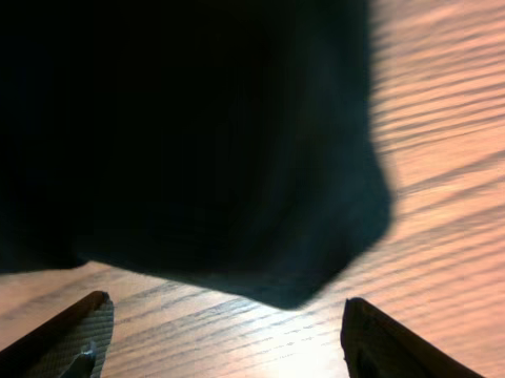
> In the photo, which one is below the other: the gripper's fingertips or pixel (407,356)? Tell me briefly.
Pixel (407,356) appears below the gripper's fingertips in the photo.
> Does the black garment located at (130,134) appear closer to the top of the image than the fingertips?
Yes.
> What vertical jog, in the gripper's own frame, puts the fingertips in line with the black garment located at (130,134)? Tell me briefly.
Move the gripper 1.8 inches up.
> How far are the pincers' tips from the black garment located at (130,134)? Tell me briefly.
approx 2.2 inches
